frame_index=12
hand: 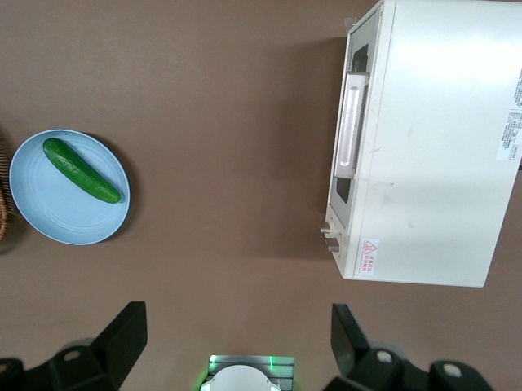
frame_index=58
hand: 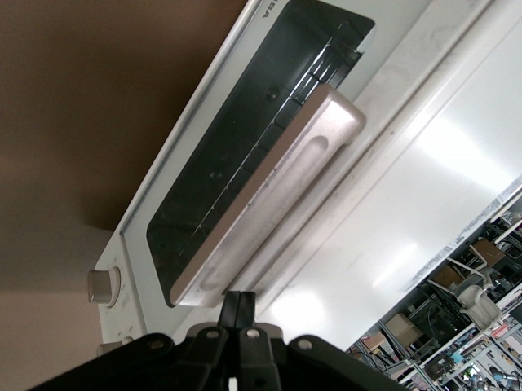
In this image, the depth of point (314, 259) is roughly 17 centimetres.
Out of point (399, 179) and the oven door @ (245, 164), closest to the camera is point (399, 179).
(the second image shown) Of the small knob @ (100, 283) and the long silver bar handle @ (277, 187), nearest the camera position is the long silver bar handle.
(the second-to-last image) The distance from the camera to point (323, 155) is 60 centimetres.
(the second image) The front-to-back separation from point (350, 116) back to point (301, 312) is 7 centimetres.
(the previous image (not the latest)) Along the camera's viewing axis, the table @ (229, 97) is 57 centimetres out.
